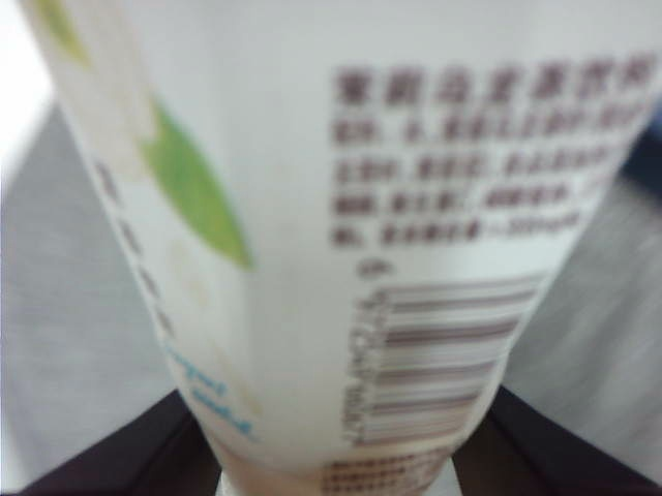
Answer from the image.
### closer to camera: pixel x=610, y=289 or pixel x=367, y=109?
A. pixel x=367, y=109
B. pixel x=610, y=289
A. pixel x=367, y=109

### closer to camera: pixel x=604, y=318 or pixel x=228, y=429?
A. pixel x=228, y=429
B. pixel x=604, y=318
A. pixel x=228, y=429

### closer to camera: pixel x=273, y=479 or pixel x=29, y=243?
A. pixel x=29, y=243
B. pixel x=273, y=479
B. pixel x=273, y=479

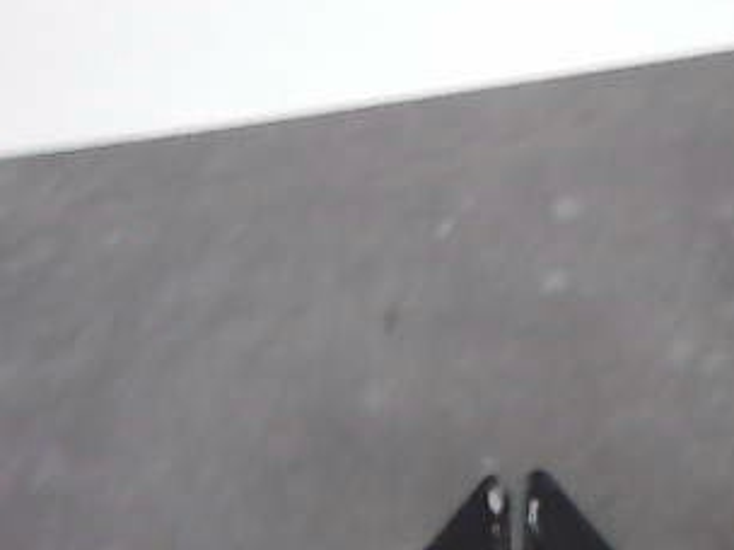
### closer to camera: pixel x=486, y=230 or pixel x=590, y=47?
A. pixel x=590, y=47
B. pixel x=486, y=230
B. pixel x=486, y=230

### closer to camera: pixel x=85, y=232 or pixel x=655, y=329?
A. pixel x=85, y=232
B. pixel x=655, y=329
B. pixel x=655, y=329

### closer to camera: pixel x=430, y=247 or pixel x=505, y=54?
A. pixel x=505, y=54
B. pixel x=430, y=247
B. pixel x=430, y=247

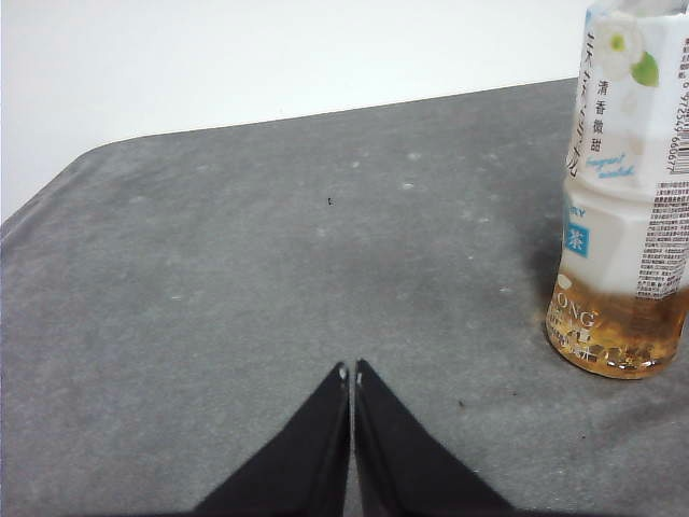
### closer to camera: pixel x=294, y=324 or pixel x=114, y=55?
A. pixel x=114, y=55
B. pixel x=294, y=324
B. pixel x=294, y=324

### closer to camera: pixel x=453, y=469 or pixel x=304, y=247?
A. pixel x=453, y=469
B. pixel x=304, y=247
A. pixel x=453, y=469

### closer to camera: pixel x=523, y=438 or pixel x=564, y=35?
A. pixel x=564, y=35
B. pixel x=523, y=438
B. pixel x=523, y=438

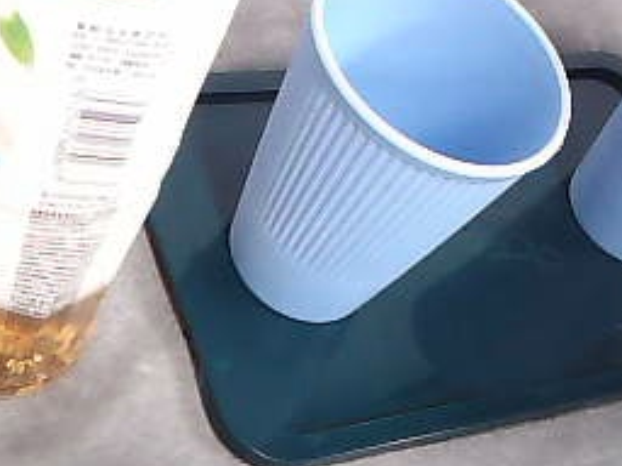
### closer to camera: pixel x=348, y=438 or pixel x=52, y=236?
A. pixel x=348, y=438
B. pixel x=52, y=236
B. pixel x=52, y=236

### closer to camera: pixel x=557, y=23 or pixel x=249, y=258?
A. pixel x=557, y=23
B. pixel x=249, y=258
B. pixel x=249, y=258

